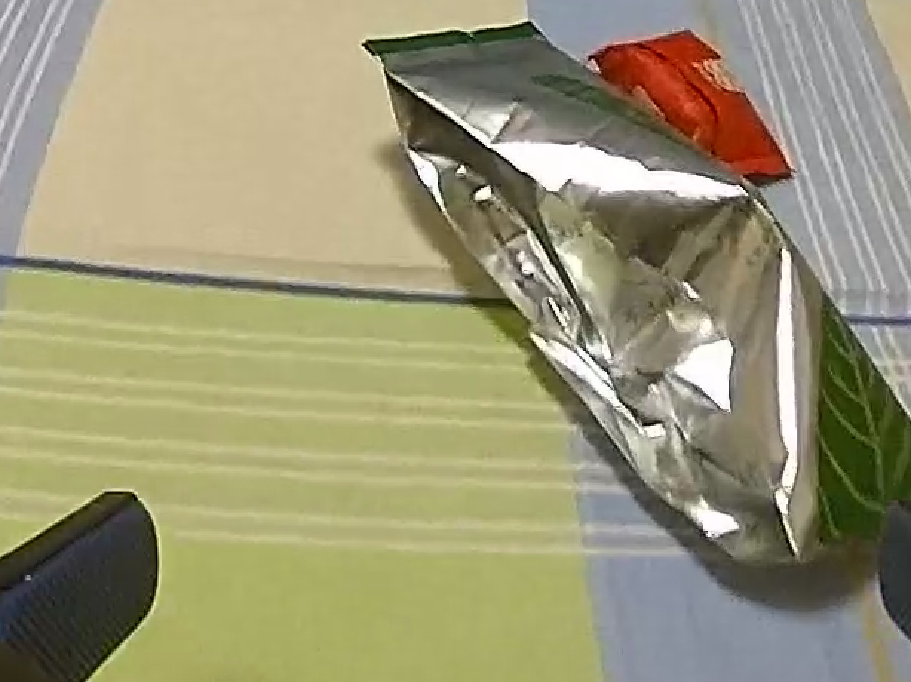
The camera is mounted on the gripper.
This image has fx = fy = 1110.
1. Swinging the camera left or right: which one points it more at the silver foil bag seen at (649, 269)?
Right
2. Would tapping the small red packet seen at (674, 74) from the left move it closer to the middle of the image?
No
3. If you were moving the small red packet seen at (674, 74) instead, would you move it right or left, as the camera sees it, to put it dead centre?
Left
